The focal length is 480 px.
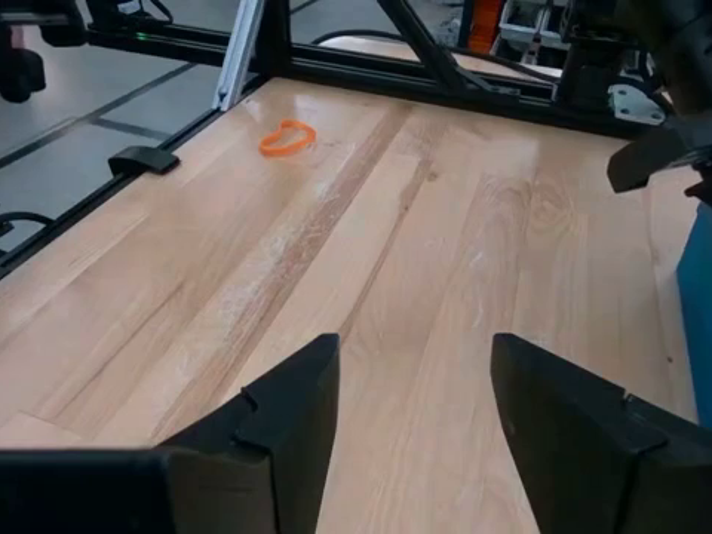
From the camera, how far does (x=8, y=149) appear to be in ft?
6.89

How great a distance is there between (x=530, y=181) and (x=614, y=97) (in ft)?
0.56

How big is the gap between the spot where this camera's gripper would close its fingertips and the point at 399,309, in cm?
20.3

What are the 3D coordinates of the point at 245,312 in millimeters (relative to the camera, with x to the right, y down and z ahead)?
(-70, 29, 306)

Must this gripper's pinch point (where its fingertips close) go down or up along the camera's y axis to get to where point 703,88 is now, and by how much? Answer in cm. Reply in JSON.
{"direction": "up", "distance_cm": 11.4}

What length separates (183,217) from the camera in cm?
37.8

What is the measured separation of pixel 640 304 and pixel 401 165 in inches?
9.00

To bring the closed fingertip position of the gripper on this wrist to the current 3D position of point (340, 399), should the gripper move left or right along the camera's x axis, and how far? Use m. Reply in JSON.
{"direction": "left", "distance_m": 0.021}

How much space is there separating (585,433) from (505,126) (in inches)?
19.23

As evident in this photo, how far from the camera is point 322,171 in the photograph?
433 mm

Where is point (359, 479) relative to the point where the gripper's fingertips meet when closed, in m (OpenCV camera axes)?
(-0.011, 0.082, 0.120)

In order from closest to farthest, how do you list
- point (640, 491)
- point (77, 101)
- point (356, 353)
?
point (640, 491)
point (356, 353)
point (77, 101)

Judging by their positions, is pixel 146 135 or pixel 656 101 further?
pixel 146 135

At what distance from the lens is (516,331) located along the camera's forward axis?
0.30 meters

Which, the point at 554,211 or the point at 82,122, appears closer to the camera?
the point at 554,211

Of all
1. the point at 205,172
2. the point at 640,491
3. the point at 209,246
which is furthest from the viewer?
the point at 205,172

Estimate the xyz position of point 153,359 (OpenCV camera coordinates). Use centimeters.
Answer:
(-11.6, 5.3, 27.8)

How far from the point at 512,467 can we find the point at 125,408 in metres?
0.20

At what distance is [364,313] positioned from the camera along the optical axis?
30.8cm

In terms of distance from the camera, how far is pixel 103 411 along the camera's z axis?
25.2 centimetres

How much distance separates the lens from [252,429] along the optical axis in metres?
0.06

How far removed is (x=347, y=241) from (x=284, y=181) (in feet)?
0.32

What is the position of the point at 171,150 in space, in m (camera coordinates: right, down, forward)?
(-0.172, -0.109, 0.452)

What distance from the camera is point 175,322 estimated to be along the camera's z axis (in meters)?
0.30

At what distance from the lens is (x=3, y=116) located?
2.32m

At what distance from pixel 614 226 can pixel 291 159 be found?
284 mm

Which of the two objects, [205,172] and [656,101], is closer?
[205,172]
